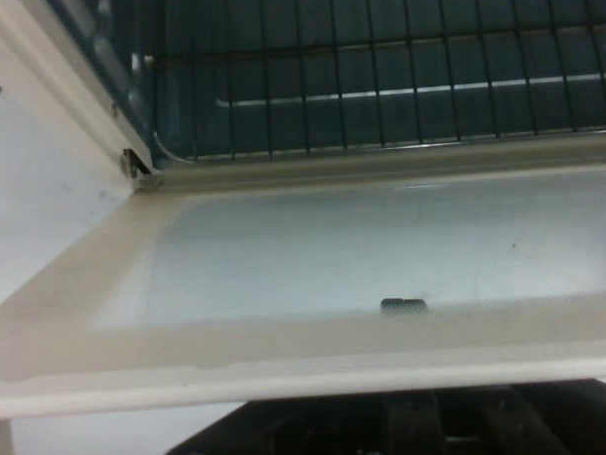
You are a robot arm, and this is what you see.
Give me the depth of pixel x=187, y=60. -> 410 millimetres.
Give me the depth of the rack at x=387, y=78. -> 409 millimetres.
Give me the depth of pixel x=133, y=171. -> 357 millimetres.
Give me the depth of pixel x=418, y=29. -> 416 millimetres.
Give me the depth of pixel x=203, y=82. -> 408 millimetres.
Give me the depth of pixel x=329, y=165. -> 366 millimetres.
